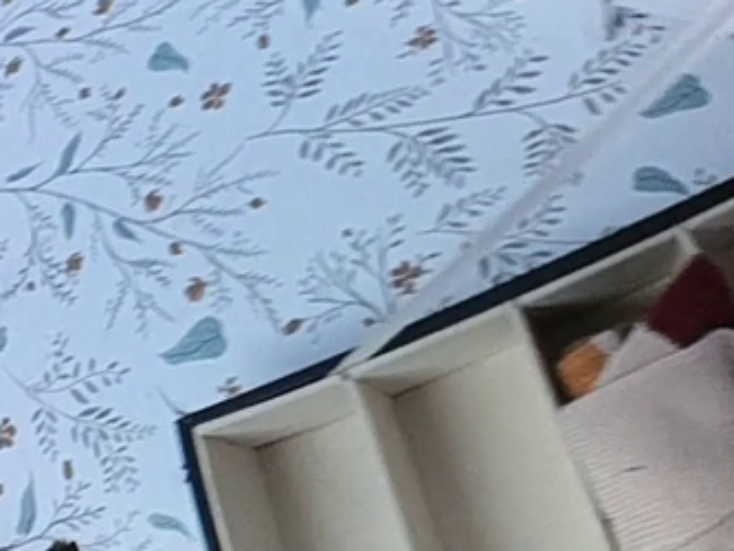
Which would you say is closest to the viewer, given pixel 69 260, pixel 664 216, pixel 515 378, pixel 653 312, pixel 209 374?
pixel 653 312

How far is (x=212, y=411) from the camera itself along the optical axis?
0.250 metres

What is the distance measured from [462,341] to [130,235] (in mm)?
186

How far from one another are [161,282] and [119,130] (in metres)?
0.096

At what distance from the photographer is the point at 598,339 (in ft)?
0.719

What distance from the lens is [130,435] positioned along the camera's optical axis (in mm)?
317

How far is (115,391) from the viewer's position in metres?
0.326

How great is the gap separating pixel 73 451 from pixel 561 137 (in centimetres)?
25.7

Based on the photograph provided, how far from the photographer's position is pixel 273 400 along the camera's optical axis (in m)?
0.244

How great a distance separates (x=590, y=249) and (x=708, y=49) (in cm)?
12.7

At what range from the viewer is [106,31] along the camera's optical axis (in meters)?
0.409

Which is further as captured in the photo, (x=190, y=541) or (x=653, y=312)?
(x=190, y=541)

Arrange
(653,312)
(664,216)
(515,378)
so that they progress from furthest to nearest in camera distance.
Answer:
(515,378)
(664,216)
(653,312)

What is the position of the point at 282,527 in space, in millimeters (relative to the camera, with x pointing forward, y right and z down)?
(275, -33, 97)

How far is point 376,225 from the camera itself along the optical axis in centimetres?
30.8

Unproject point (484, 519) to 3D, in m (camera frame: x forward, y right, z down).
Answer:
(0.252, 0.040, 0.086)

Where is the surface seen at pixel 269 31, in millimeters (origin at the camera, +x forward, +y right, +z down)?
(363, -50, -123)

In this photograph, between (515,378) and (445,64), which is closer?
(515,378)

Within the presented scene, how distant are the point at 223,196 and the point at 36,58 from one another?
19.2 cm

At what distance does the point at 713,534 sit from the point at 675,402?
4.0 centimetres

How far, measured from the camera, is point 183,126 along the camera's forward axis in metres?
0.362

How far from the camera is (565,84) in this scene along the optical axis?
30.0cm

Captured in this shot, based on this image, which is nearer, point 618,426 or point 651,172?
point 618,426
